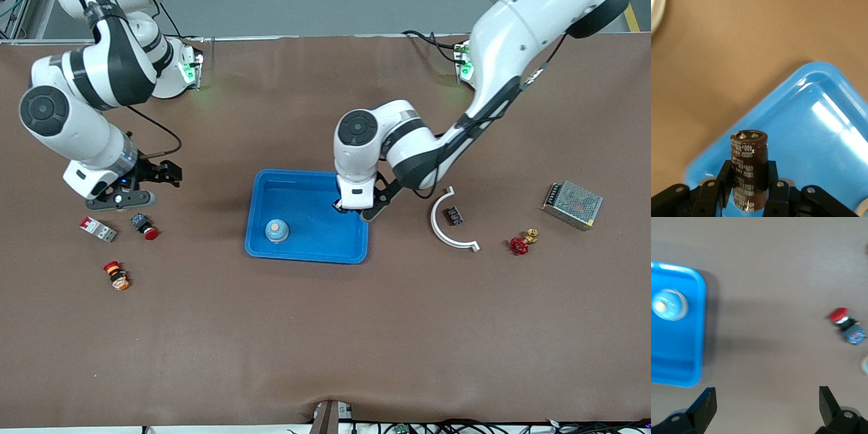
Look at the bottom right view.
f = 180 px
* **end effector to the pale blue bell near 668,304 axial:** 19.0 centimeters
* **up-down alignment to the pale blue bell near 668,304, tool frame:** up: 8.1 centimeters
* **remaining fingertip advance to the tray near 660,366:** 24.7 centimeters
